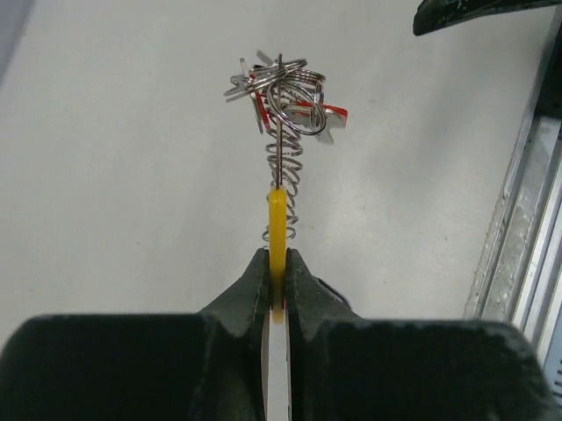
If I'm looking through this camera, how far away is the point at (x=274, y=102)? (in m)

About 0.136 m from the camera.

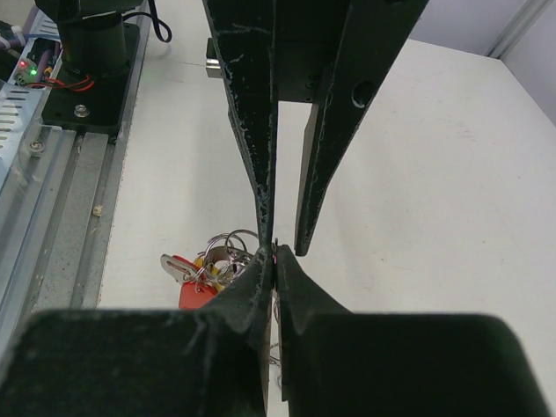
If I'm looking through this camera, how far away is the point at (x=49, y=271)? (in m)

About 0.258 m from the camera.

